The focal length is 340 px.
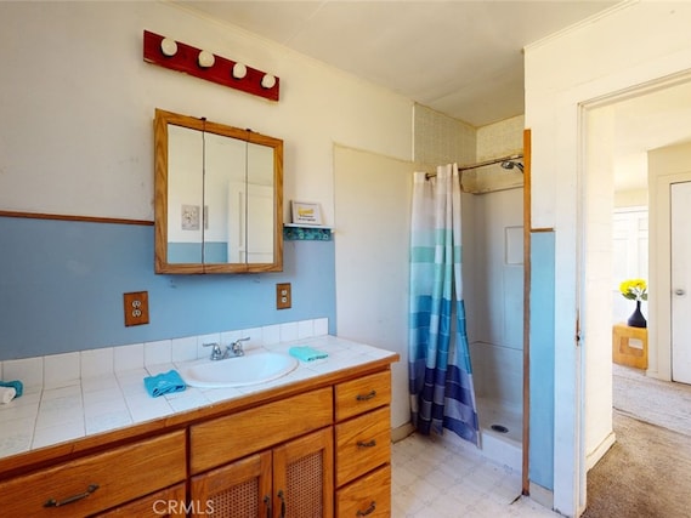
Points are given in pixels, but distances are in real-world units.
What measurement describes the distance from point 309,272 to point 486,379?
76.9 inches

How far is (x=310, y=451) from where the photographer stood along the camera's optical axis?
1254 millimetres

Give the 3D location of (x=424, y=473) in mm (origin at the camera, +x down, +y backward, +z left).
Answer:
(1273, -2001, -466)

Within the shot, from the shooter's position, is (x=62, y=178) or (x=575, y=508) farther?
(x=575, y=508)

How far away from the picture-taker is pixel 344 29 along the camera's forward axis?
1645mm

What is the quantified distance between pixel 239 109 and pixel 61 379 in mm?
1350

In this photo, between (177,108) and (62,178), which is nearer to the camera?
(62,178)

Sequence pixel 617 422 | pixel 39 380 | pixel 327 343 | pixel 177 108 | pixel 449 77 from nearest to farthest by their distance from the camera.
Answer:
pixel 39 380 → pixel 177 108 → pixel 327 343 → pixel 449 77 → pixel 617 422

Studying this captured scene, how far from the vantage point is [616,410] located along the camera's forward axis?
2.84 meters

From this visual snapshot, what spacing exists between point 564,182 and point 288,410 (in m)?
1.65

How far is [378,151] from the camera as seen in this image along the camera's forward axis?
87.7 inches

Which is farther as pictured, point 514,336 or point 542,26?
point 514,336

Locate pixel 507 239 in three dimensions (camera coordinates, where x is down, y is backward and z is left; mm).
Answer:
(-159, -2773, -1315)

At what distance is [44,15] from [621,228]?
6.71m

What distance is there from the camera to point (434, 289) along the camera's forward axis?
7.51ft

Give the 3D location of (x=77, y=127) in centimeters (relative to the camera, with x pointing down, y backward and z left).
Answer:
(-49, -124, 101)

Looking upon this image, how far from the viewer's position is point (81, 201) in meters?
1.24

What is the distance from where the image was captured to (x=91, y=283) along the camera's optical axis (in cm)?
126

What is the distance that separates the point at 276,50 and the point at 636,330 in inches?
180

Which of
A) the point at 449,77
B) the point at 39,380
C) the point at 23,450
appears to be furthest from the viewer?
the point at 449,77

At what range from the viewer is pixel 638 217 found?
200 inches

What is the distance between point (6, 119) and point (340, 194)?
146cm

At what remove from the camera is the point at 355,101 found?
6.90 ft
